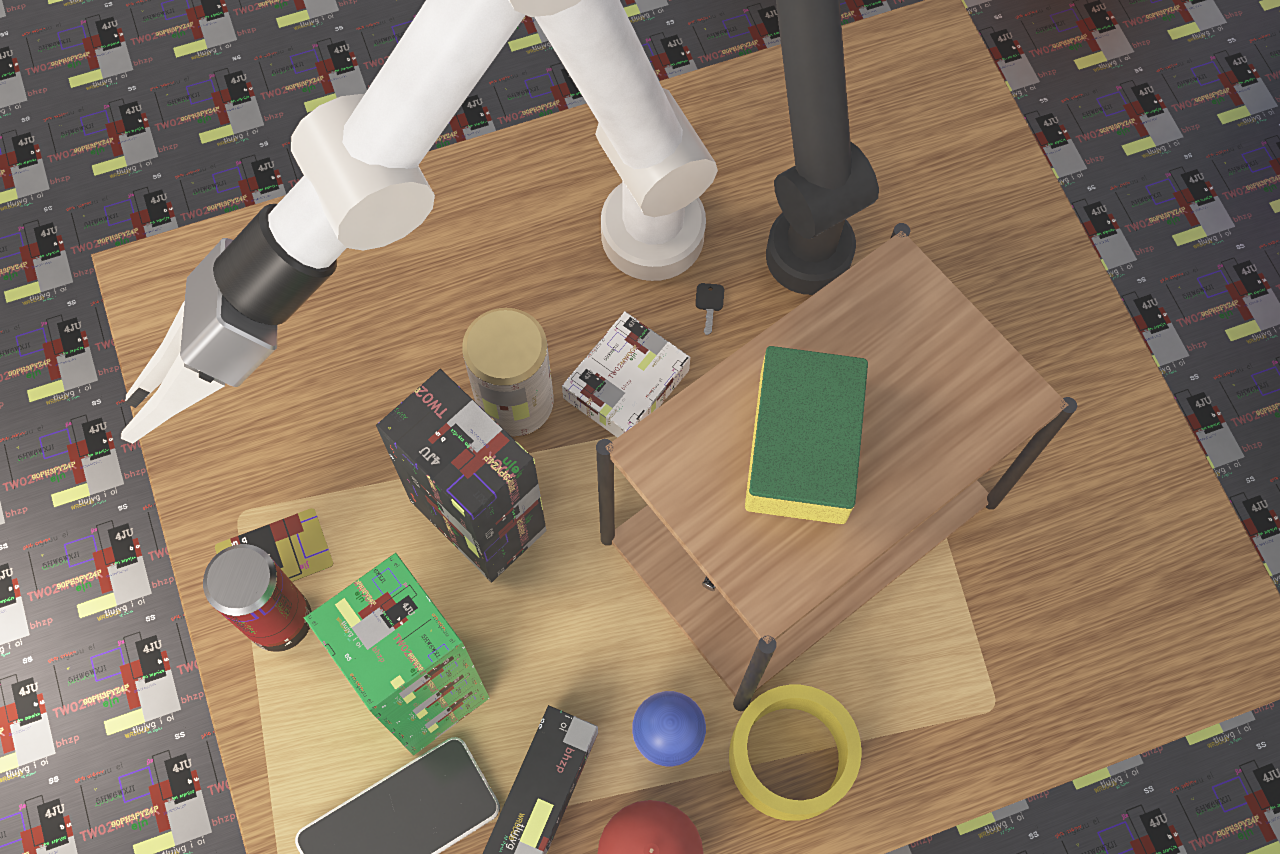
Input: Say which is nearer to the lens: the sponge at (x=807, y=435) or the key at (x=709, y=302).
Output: sponge
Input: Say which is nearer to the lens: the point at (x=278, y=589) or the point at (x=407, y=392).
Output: point at (x=278, y=589)
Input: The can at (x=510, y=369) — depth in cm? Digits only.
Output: 109.8
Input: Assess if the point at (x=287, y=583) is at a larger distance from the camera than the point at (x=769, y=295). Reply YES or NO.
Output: NO
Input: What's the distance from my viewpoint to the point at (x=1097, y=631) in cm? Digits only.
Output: 115.5
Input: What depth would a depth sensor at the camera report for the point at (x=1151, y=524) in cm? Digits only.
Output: 118.8
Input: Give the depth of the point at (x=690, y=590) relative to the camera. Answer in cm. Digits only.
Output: 115.1
